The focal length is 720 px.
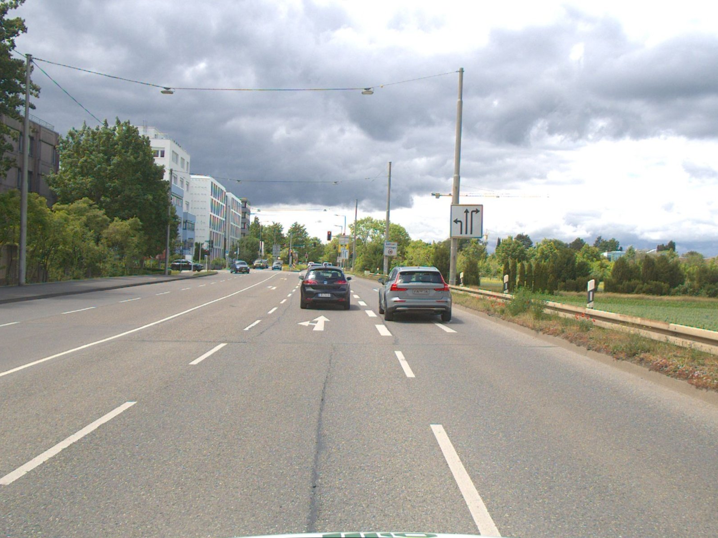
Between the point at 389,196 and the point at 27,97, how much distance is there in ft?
132

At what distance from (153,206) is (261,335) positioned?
48.9 metres

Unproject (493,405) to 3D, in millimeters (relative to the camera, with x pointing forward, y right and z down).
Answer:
(8170, 1512, 1454)

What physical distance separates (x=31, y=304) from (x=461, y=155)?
64.5ft

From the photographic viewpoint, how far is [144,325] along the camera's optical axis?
17.6 meters

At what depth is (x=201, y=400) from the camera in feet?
26.8

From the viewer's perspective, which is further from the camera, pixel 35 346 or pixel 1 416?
pixel 35 346

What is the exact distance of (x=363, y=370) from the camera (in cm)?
1061

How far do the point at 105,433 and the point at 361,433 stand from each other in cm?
232

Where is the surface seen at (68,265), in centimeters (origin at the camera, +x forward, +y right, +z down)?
(4839, -1955, -25)

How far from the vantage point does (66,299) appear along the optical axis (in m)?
28.4

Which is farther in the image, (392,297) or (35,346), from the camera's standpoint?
(392,297)

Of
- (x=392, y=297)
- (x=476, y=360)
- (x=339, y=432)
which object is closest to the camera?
(x=339, y=432)

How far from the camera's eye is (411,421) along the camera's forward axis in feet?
23.9

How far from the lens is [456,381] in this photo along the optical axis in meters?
9.72

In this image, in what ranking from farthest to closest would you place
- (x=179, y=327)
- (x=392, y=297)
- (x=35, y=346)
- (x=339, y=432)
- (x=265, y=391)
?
(x=392, y=297) > (x=179, y=327) > (x=35, y=346) > (x=265, y=391) > (x=339, y=432)

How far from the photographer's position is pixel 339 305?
2461cm

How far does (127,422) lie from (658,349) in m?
7.67

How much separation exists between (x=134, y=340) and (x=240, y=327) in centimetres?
360

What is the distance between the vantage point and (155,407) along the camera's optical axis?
7.73 m

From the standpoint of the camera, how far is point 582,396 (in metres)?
8.67

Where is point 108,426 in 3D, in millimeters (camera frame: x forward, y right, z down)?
(6715, -2336, 1402)

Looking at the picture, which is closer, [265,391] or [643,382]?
[265,391]
